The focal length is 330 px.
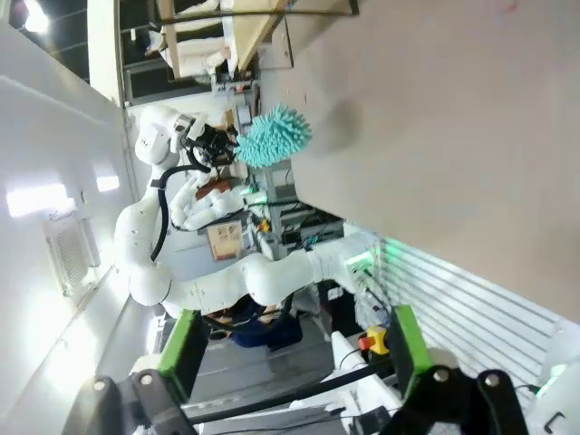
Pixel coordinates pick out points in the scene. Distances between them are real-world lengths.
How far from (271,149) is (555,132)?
1.673 feet

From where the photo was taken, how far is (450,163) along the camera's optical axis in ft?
1.31

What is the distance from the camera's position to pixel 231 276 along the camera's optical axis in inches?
36.70

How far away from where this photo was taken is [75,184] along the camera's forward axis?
2.81 metres

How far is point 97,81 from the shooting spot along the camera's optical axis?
14.161 ft

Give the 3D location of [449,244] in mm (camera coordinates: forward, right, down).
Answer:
(441, 232, 29)

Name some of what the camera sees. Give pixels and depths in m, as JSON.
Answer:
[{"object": "duster", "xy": [273, 136], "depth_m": 0.625}]

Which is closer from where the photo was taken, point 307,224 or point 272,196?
point 272,196

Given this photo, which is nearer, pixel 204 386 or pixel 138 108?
pixel 204 386

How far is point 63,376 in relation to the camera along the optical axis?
1692 mm

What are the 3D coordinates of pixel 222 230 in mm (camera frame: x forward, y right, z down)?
(3325, -700, 67)

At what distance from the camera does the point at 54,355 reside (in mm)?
1690

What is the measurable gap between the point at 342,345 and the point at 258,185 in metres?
1.83

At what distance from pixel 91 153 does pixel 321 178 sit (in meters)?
3.60

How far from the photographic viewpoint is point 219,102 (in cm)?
561.7

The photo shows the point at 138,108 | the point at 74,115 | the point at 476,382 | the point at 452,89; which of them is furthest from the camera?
the point at 138,108

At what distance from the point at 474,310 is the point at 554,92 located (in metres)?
0.49

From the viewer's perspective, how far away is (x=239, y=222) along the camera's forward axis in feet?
11.02
